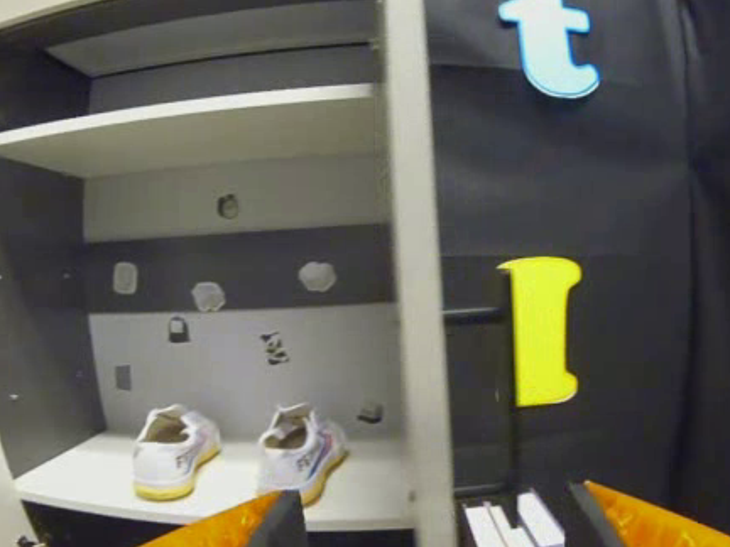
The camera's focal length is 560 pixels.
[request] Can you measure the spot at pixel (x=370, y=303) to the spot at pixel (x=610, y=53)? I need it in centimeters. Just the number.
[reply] 76.0
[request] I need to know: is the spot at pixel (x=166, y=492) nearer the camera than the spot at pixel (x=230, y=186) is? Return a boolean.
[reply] True
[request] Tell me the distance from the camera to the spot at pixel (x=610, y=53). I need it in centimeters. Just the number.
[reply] 93.0
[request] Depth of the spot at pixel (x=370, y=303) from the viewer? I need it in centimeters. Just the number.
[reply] 74.0
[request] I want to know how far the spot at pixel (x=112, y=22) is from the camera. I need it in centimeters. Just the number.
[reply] 52.1
